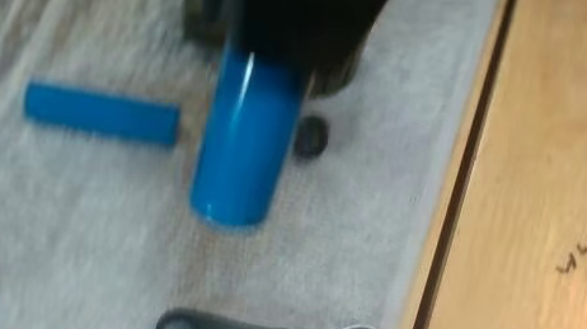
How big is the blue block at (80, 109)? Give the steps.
Real size ≈ 6.5 cm
Opposite edges: (24, 100), (178, 127)
Size in the image = √((178 − 24)² + (127 − 100)²) = 156 px
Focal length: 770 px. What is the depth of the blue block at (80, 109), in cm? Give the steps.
Distance from the camera = focal length × real size ÷ size in the image = 770 × 6.5 ÷ 156 = 32.1 cm
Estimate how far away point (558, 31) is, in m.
0.377
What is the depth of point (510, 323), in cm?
33.2
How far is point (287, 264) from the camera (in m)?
0.331
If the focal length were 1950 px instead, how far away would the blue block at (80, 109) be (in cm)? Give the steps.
Distance from the camera = focal length × real size ÷ size in the image = 1950 × 6.5 ÷ 156 = 81.2 cm
